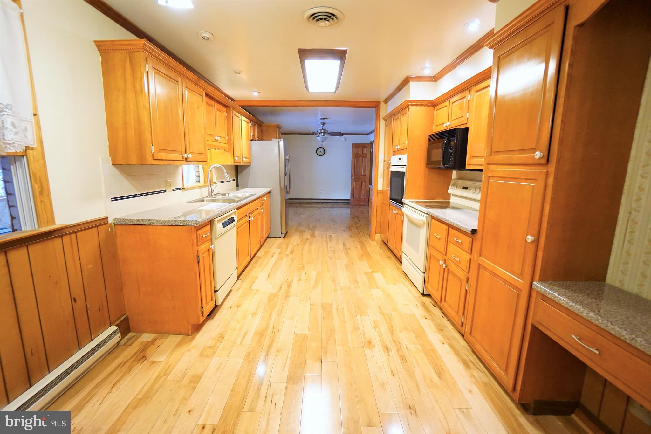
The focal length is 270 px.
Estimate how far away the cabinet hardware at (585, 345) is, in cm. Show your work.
Edge pixels: (570, 335), (599, 354)
Real size ≈ 13.7 cm
Size in pixels = √((599 - 570)² + (354 - 335)²) = 35 px
Distance = focal length · real size / size in pixels = 270 · 13.7 / 35 = 105.7 cm
